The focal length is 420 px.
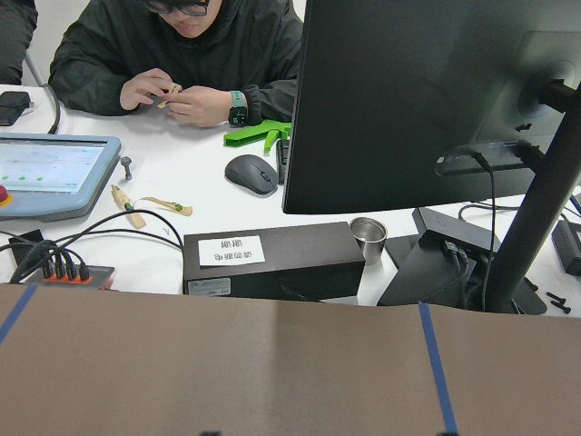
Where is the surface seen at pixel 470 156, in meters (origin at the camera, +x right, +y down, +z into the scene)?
(0.206, -0.069, 0.484)

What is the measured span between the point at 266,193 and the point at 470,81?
1.336 ft

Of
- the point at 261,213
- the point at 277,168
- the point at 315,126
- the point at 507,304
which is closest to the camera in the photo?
the point at 315,126

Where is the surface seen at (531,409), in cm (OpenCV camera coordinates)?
(20.7, 16.6, 36.0)

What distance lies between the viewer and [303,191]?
0.468m

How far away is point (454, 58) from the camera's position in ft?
1.280

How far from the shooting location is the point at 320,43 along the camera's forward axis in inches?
13.95

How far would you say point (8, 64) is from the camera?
1.113 m

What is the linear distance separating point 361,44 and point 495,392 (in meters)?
0.326

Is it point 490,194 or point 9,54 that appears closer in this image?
point 490,194

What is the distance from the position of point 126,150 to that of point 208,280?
43.7cm

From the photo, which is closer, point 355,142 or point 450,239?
point 355,142

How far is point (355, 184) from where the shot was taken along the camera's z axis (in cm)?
47.3

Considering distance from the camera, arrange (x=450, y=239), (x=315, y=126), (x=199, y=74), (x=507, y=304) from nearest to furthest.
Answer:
(x=315, y=126)
(x=507, y=304)
(x=450, y=239)
(x=199, y=74)

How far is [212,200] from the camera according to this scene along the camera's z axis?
716mm

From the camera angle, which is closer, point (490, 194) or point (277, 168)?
point (490, 194)

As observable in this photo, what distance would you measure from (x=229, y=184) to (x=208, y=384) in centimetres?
44.6

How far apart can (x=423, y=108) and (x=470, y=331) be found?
22.7cm

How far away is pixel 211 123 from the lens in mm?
889

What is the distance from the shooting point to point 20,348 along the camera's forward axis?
0.370 meters

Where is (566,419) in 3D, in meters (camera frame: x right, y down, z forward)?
(0.234, 0.173, 0.355)

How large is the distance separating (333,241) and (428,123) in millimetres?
200

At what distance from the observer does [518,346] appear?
40.8 centimetres
